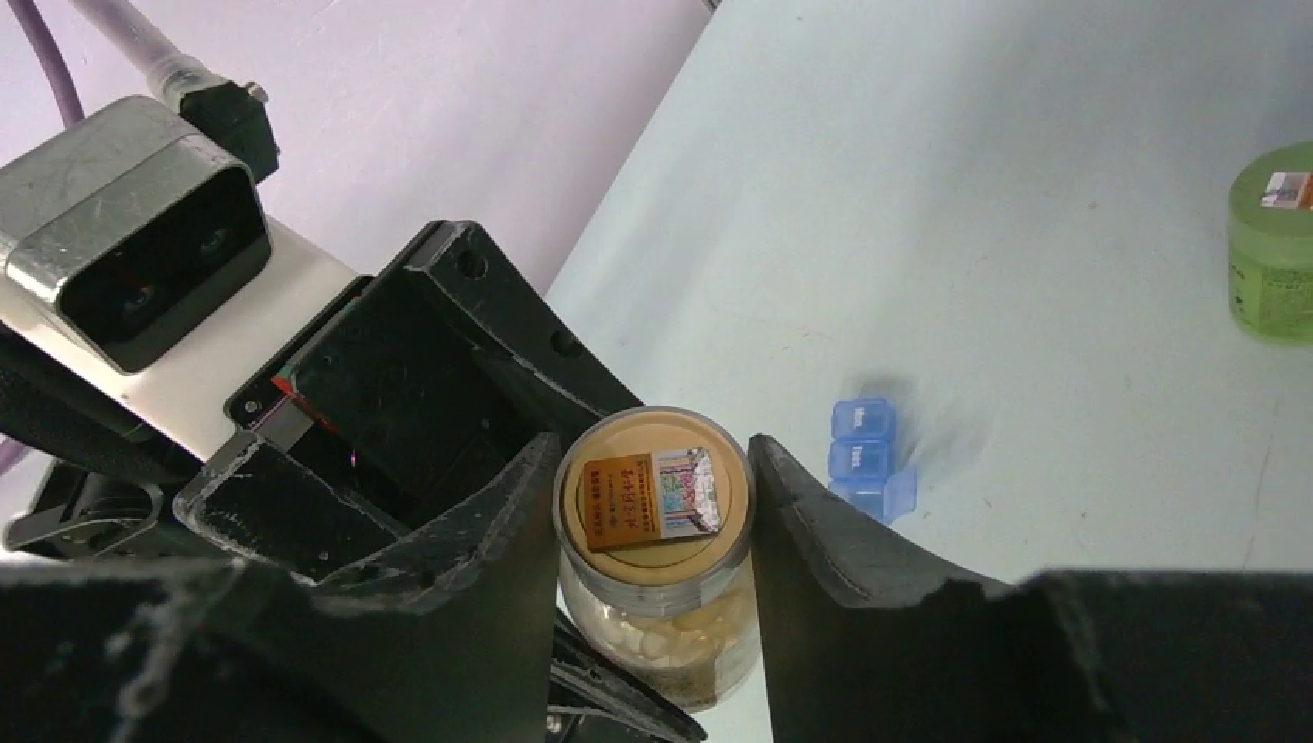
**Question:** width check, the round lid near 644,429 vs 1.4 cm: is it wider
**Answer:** Yes

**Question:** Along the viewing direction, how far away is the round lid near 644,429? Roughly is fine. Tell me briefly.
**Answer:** From where the picture was taken, the round lid near 644,429 is about 5 in away.

